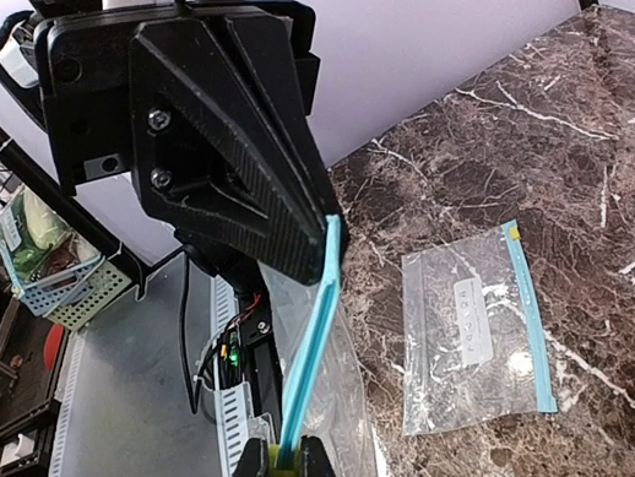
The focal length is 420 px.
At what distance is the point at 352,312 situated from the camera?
17.51 inches

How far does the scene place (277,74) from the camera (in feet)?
0.34

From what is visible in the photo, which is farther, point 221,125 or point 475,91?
point 475,91

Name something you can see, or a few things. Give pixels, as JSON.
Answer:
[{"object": "zipper", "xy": [313, 328]}]

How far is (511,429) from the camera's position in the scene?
0.28 meters

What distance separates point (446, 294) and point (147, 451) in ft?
1.31

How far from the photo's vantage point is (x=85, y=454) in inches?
19.63

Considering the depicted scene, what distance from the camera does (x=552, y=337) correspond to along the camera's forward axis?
12.15 inches

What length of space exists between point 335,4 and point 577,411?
57.1 centimetres

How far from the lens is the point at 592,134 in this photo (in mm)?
414

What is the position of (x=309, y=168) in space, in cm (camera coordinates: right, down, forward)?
(-0.2, -1.6, 9.4)

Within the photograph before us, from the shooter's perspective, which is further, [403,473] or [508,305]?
[508,305]

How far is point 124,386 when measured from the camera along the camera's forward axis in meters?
0.56

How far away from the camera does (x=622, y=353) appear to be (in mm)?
264

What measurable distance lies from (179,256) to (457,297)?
0.51 m

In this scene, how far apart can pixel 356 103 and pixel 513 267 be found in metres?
0.38

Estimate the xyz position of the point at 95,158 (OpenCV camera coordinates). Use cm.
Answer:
(-7.6, -2.8, 12.8)

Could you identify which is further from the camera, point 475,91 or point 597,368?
point 475,91
